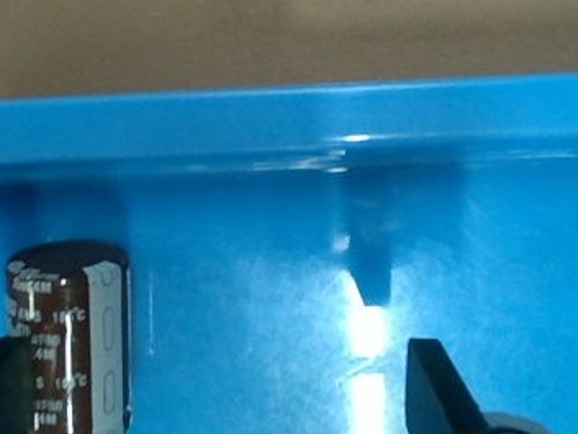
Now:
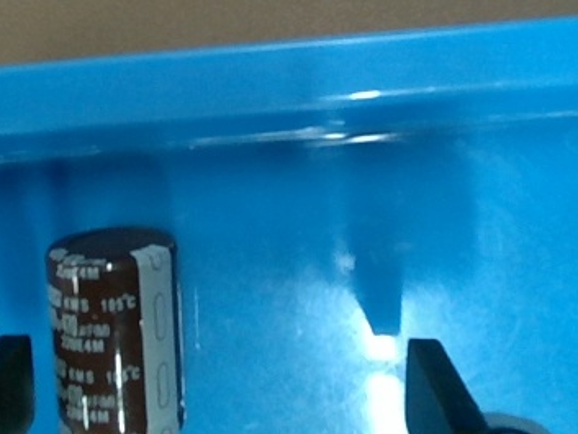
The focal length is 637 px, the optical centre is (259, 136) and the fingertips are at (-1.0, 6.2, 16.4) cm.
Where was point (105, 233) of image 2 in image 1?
[63, 247]
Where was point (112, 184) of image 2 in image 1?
[73, 201]
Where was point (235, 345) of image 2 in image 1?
[188, 355]
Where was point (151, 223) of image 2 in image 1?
[107, 238]
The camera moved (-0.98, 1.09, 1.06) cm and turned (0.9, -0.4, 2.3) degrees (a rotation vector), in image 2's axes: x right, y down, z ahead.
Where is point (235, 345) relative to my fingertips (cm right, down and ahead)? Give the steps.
Match in image 1: (188, 355)
Lens distortion: small
With the camera's turn undone = (188, 355) rotated by (-0.9, 0.4, -2.3) degrees = (201, 369)
Parallax in x = 201 − 235 = -34 px
Pixels from centre = 201 − 259 = -58 px
Depth = (focal length × move right − pixels from centre × move ahead) ÷ parallax = (637 × (-0.98) − (-58) × 1.06) ÷ (-34) = (-624.26 − (-61.48)) ÷ (-34) = -562.78 ÷ (-34) = 16.6 cm
Right of the camera = (x − centre x) × depth ÷ focal length = (235 − 259) × 16.6 ÷ 637 = -0.6 cm
Down from the camera = (y − centre y) × depth ÷ focal length = (345 − 136) × 16.6 ÷ 637 = 5.4 cm
From the fingertips = (right, down, depth) − fingertips = (-0.6, 5.4, 16.6) − (-1.0, 6.2, 16.4) = (0.4, -0.8, 0.2) cm
If I closed now, would that point be between the fingertips? yes
